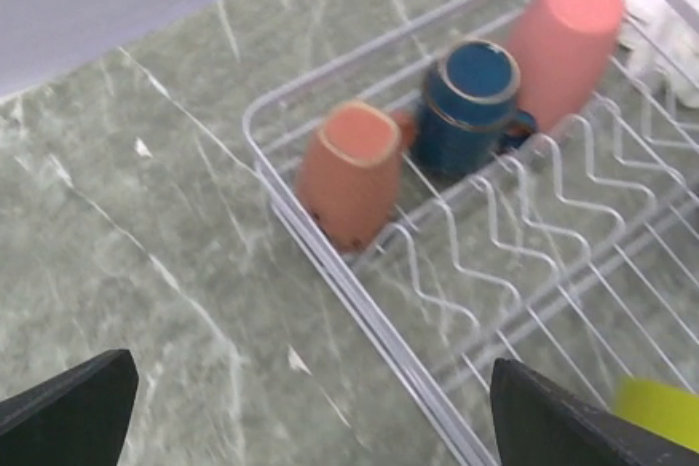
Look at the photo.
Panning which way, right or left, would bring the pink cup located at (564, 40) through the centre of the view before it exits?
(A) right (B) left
A

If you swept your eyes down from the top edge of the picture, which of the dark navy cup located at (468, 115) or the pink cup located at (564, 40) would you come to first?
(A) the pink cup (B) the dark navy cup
A

